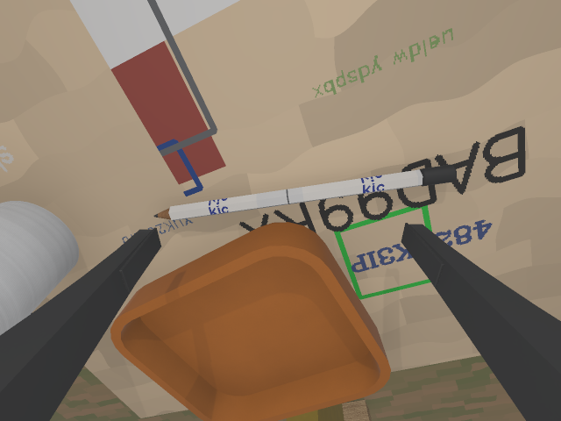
In this picture, how far from the camera is the tray @ 255,330 in millimetres?
Answer:
Estimated at 171mm.
How far must I translate sideways so my jaws align with the pencil @ 313,193 in millimetres?
Answer:
Around 15mm to the right.
Of pixel 72,9 and pixel 223,33, which do my fingertips lie closer to?
Answer:
Looks like pixel 223,33.
How far forward along the approach axis does the pencil @ 313,193 sit relative to the gripper's fingertips in millimetres?
Answer:
Roughly 14mm ahead of the tips.
How far must the end effector move forward until its tips are level with pixel 184,146 in millimetres?
Answer:
About 26mm.
is the tray @ 255,330 more right than the gripper fingers
Answer:
no
Which way should the end effector shift to line up with pixel 184,146, left or right?
Answer:
Hmm, left.
